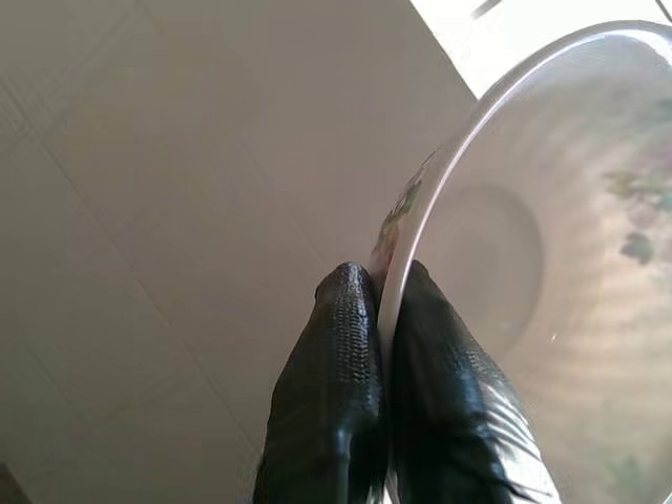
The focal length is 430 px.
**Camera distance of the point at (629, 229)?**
14.7 centimeters.

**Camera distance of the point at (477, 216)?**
14.6 centimeters.

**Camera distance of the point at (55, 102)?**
57.3 centimeters.

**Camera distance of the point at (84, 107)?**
56.2 centimeters.

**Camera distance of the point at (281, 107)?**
48.7 centimeters.

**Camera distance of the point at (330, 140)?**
47.8 centimeters.

